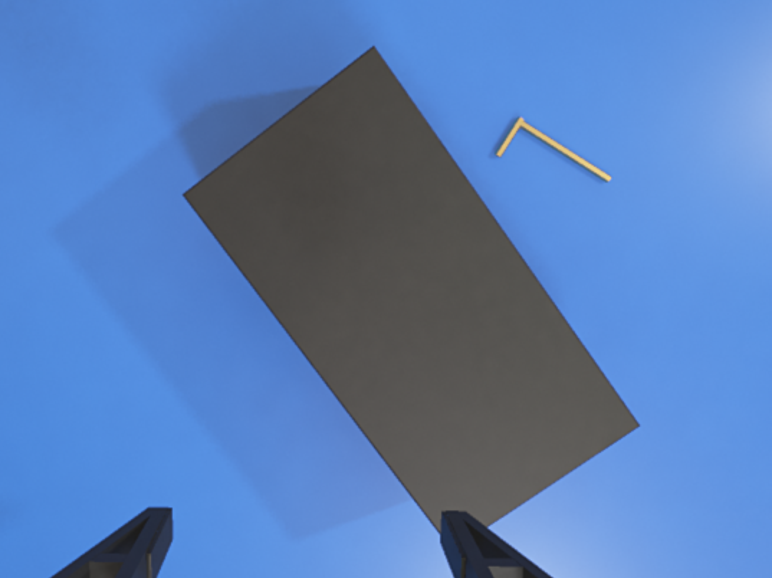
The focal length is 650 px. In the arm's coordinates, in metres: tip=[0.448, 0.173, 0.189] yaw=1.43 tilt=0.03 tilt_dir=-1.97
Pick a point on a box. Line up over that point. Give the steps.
Box: at (410, 298)
Spot straight below the gripper: (316, 388)
Error right in the image ~ 0.031 m
Error up in the image ~ 0.044 m
Image right, in the arm's axes = (cos(yaw), sin(yaw)) = (cos(1.43), sin(1.43)) = (0.140, 0.990)
Image up, in the arm's axes = (-sin(yaw), cos(yaw)) = (-0.990, 0.140)
Move = error right * image right + error up * image up = 0.031 * (0.140, 0.990) + 0.044 * (-0.990, 0.140) = (-0.039, 0.037) m
New position = tip + move = (0.448, 0.173) + (-0.039, 0.037) = (0.409, 0.210) m
Distance to move = sqrt((-0.039)**2 + 0.037**2) = 0.054 m
Lined up to begin with (within 0.02 m)? 0.054 >= 0.02, so no
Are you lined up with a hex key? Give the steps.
Hex key: at (551, 144)
Spot straight below the gripper: (316, 388)
Error right in the image ~ 0.088 m
Error up in the image ~ 0.098 m
Image right, in the arm's axes = (cos(yaw), sin(yaw)) = (cos(1.43), sin(1.43)) = (0.140, 0.990)
Image up, in the arm's axes = (-sin(yaw), cos(yaw)) = (-0.990, 0.140)
Move = error right * image right + error up * image up = 0.088 * (0.140, 0.990) + 0.098 * (-0.990, 0.140) = (-0.085, 0.101) m
New position = tip + move = (0.448, 0.173) + (-0.085, 0.101) = (0.363, 0.274) m
Distance to move = sqrt((-0.085)**2 + 0.101**2) = 0.132 m
Lined up (within 0.02 m)? 0.132 >= 0.02, so no
